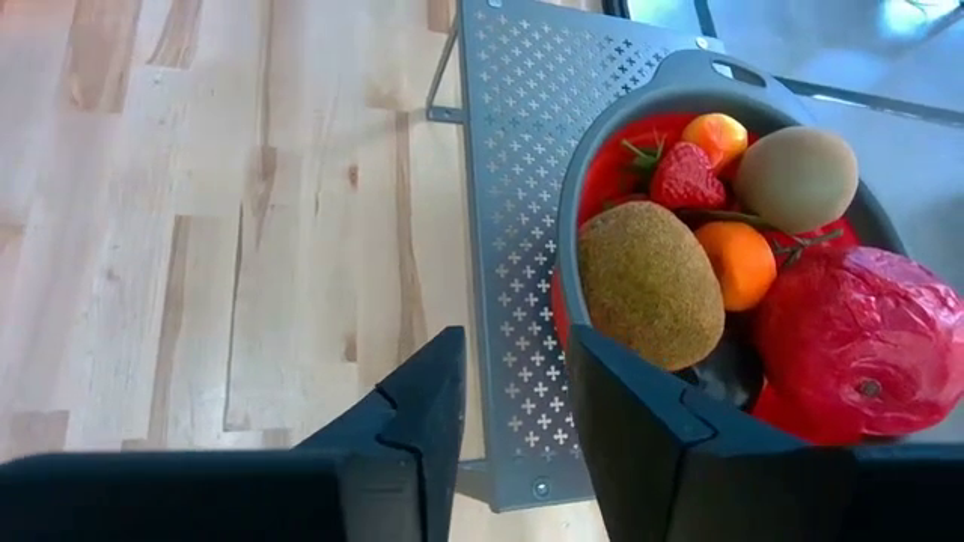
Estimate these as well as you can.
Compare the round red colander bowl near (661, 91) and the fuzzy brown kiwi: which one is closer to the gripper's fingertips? the fuzzy brown kiwi
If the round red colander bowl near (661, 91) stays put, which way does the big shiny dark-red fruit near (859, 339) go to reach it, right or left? left
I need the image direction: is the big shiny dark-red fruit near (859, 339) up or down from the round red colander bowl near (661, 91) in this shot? down
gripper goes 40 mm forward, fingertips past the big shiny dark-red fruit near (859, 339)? no
